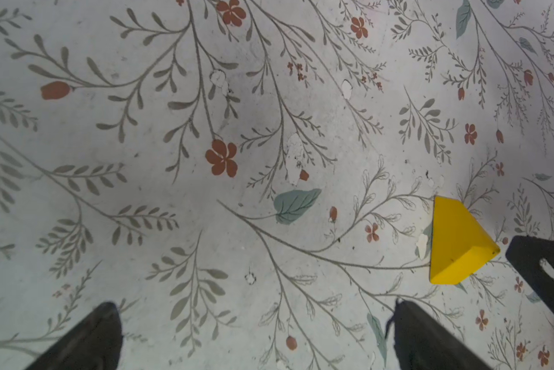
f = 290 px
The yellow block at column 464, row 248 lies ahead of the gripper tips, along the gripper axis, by 8.1 centimeters.
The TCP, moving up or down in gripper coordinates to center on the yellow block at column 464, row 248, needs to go 5.0 centimeters down.
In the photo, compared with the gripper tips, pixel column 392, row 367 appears lower.
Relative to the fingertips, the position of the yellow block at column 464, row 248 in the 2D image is higher.
